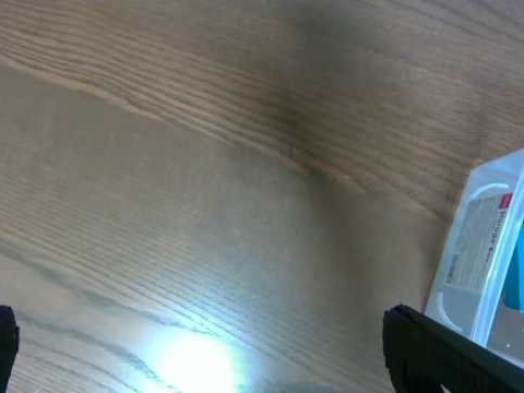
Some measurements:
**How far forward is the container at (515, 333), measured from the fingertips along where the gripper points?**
About 16.5cm.

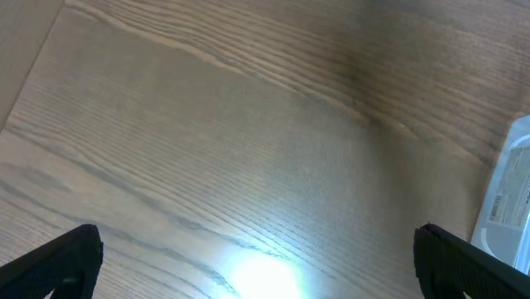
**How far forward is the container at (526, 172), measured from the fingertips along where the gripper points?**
About 16.8cm.

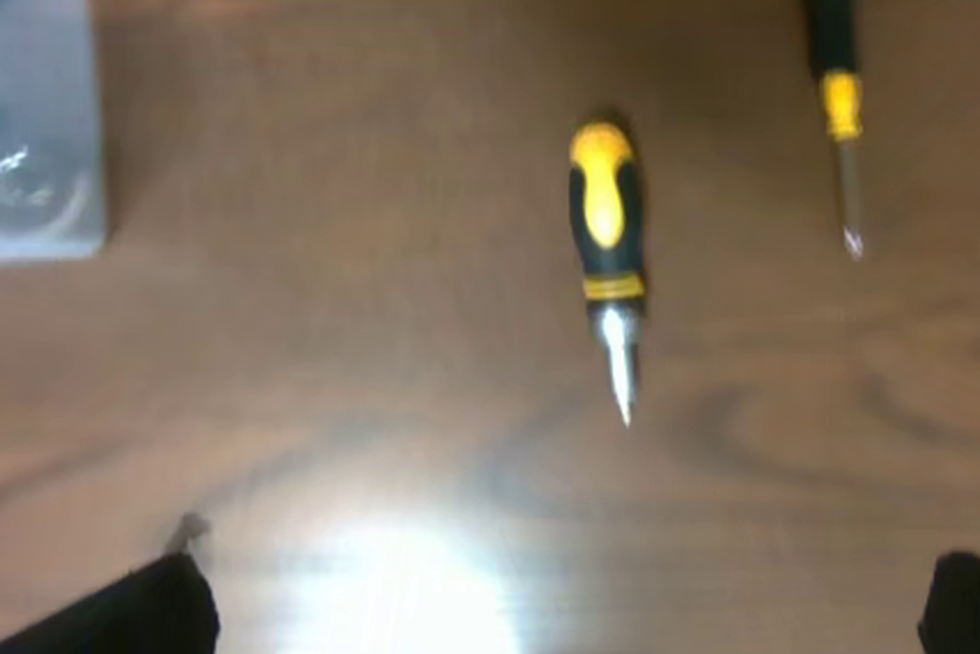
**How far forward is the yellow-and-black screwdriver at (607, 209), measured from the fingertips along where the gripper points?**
About 21.4cm.

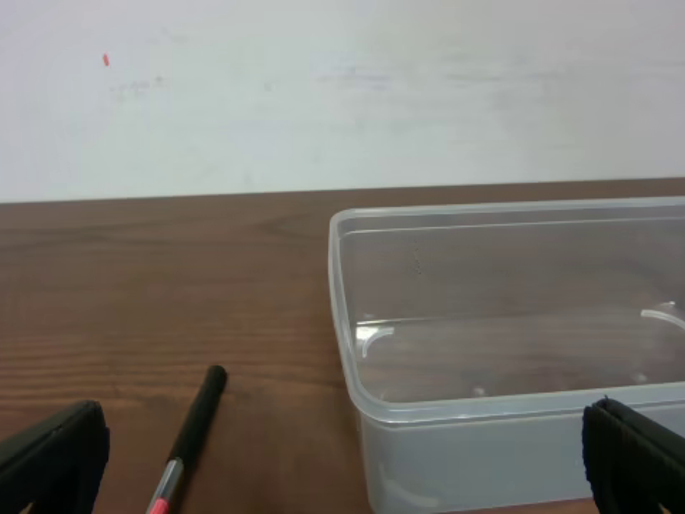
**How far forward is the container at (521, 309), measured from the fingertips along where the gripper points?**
About 26.5cm.

